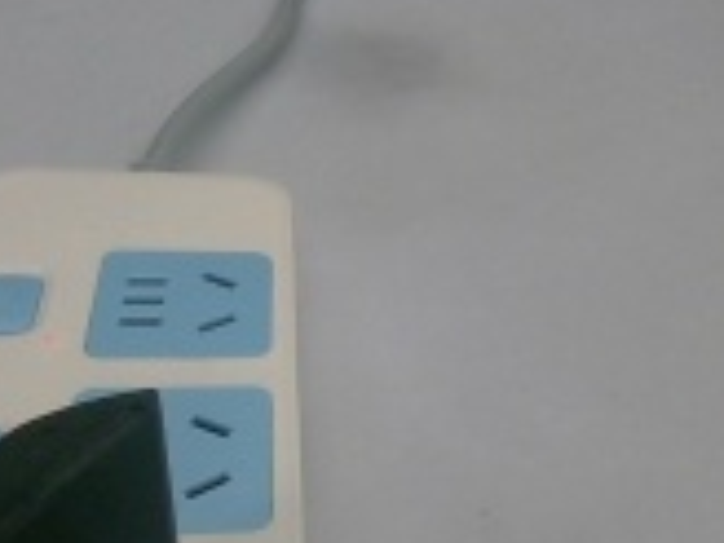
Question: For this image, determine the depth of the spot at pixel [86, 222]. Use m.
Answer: Looks like 0.22 m.

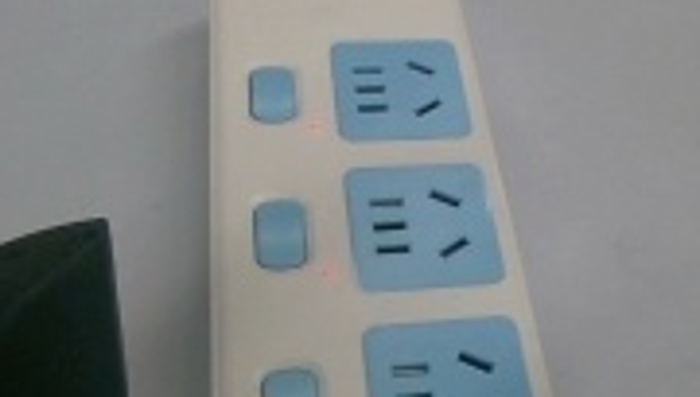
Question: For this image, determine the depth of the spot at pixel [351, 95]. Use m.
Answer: Looks like 0.22 m.

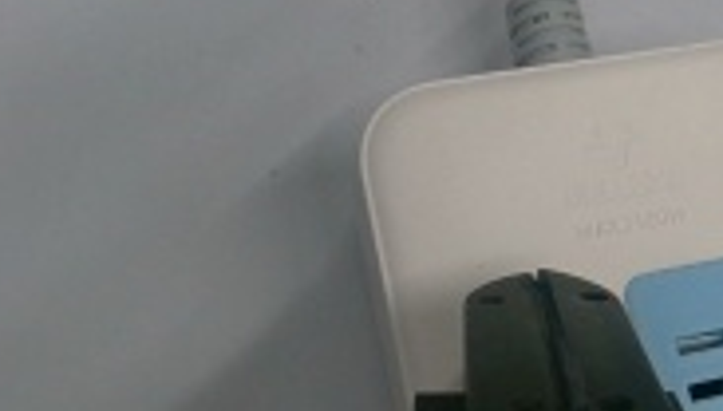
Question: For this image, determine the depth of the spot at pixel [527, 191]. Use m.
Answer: Looks like 0.12 m.

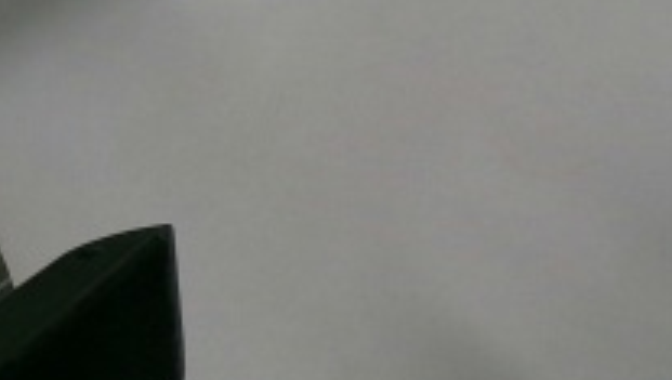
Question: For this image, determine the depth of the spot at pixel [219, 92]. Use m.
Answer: Looks like 0.30 m.

